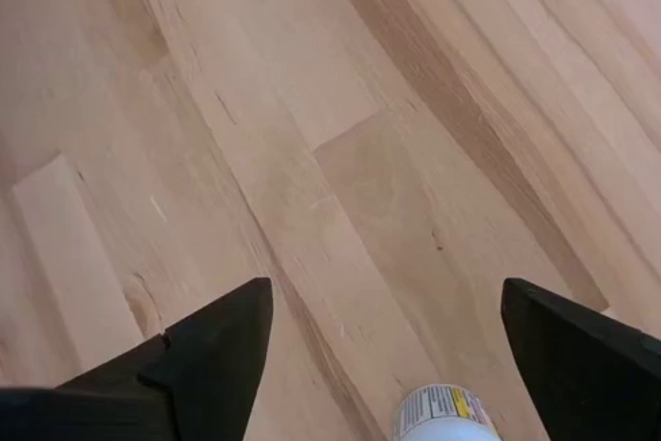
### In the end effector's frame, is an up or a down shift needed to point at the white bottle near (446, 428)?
Down.

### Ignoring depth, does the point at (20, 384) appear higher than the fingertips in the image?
No.

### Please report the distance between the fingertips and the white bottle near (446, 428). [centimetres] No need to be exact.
9 cm.

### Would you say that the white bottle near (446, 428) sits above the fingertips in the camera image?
No.

